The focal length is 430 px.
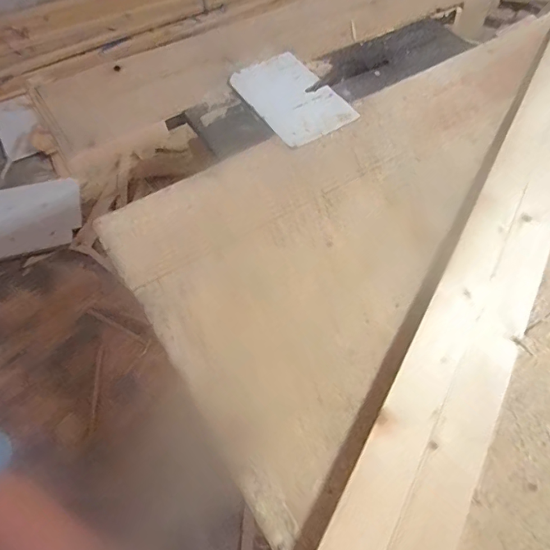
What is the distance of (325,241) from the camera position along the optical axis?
70.2cm

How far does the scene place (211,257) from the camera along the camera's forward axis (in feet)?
2.219

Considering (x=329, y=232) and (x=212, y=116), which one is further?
(x=212, y=116)

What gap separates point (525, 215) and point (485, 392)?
313 mm

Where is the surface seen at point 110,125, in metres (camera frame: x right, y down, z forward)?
(-0.325, -0.295, 0.851)

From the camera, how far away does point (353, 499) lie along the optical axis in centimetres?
47.7

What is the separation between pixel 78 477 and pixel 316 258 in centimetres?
113.3

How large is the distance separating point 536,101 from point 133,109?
79.0cm

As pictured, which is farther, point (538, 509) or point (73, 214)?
point (73, 214)

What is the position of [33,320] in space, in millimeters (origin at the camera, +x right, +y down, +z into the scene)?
(-864, 162, 1537)

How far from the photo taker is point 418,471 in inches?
19.24

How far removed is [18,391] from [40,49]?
1840mm

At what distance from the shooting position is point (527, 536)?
0.493m

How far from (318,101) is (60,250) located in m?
1.280

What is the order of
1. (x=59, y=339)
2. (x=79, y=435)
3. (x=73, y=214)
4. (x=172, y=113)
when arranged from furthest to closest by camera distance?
(x=73, y=214)
(x=59, y=339)
(x=79, y=435)
(x=172, y=113)

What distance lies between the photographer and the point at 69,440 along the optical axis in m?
1.329

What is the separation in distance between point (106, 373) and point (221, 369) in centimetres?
97.3

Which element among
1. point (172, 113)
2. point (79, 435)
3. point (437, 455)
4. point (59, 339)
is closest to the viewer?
point (437, 455)

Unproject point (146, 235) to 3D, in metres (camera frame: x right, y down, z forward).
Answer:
(-0.210, -0.064, 0.701)

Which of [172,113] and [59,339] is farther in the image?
[59,339]

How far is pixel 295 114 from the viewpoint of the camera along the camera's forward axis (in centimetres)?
83.5

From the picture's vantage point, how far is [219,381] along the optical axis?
1.956ft

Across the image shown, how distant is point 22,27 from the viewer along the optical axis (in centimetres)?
231.0
